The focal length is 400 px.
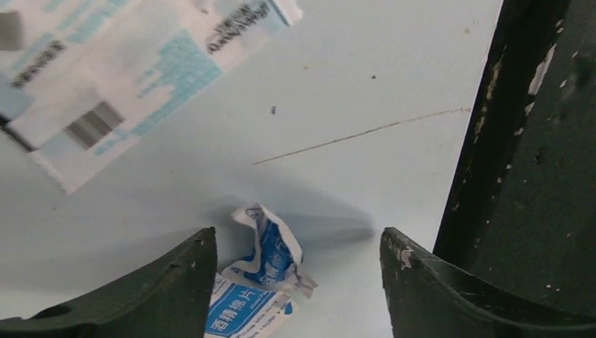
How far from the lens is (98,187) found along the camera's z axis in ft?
0.474

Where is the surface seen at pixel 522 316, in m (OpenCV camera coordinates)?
(0.038, 0.025, 0.064)

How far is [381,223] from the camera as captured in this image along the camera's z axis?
0.503ft

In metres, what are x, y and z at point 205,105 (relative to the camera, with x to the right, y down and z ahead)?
(-0.030, -0.020, 0.130)

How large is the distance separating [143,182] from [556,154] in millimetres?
147

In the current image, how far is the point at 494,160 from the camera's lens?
13.9 cm

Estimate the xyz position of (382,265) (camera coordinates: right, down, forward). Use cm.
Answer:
(3.1, 3.5, 14.3)

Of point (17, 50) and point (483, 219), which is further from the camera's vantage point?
point (483, 219)

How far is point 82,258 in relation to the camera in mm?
161

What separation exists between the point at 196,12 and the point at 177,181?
5.9cm

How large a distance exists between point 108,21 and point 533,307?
0.128 metres

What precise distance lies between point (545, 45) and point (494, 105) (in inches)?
0.87

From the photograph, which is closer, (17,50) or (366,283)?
(17,50)

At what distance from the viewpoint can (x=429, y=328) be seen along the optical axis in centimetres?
9.0

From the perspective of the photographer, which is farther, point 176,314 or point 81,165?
point 81,165

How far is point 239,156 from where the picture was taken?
0.455ft

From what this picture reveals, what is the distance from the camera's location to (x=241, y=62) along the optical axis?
123mm

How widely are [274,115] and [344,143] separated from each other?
0.026 meters

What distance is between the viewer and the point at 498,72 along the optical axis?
0.126 metres

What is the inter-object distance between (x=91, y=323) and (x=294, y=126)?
8.8 cm

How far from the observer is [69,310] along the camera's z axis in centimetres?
7.2

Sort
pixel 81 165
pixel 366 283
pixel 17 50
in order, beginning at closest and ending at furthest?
pixel 17 50, pixel 81 165, pixel 366 283

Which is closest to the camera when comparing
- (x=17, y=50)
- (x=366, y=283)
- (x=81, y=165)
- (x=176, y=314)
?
(x=176, y=314)
